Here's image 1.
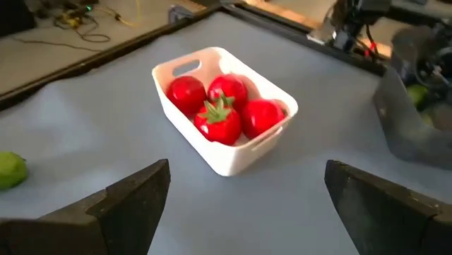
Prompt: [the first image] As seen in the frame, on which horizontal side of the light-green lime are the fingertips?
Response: Right

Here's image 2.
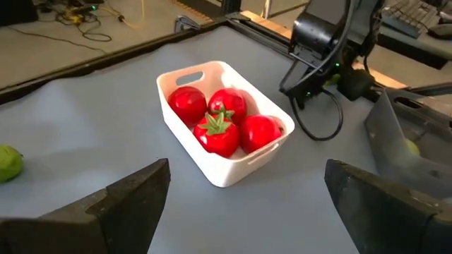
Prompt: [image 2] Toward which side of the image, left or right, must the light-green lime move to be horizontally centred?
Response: Right

